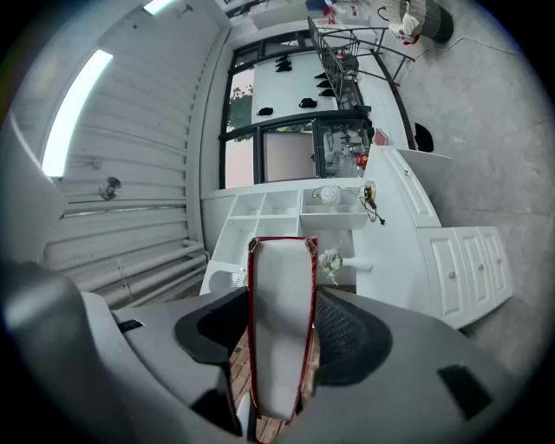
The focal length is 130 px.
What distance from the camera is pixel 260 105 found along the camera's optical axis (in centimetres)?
184.2

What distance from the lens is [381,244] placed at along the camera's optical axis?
63.0 centimetres

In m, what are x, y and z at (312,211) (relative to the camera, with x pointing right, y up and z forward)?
(0.335, 0.102, 1.277)

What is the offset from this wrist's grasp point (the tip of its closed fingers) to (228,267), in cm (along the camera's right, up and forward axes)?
(-35.8, -28.2, 78.2)

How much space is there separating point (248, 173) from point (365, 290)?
2.101 m

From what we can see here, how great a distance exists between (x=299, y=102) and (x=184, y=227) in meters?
2.686

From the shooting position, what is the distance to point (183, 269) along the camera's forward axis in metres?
1.291

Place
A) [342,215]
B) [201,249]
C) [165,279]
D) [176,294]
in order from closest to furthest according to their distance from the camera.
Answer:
[342,215]
[165,279]
[176,294]
[201,249]

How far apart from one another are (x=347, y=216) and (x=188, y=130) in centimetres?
269.0

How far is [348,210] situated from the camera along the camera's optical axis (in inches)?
46.05

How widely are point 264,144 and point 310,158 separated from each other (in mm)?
759

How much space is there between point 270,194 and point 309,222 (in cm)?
46.6

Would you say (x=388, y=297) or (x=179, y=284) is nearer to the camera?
(x=388, y=297)

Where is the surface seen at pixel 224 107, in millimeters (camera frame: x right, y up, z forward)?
(-1093, 2269, 2025)

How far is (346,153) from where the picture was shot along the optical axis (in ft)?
5.386

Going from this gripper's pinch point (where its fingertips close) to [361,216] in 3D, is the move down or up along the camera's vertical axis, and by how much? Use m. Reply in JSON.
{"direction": "up", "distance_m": 0.089}

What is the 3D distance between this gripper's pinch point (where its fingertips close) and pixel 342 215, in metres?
0.917

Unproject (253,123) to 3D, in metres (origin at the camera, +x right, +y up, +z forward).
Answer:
(-0.404, 1.567, 1.798)

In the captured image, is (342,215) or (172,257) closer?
(342,215)

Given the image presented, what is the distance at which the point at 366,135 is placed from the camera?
4.347ft

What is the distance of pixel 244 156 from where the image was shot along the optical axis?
2040mm

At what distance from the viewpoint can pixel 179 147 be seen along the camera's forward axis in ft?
5.345

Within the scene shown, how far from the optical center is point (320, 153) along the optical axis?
152.2cm

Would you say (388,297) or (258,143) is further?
(258,143)

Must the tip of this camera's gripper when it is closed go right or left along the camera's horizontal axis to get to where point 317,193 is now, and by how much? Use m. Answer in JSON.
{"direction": "right", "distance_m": 0.275}

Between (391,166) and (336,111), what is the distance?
1.495 metres

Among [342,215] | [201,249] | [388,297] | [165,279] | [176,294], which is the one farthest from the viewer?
[201,249]
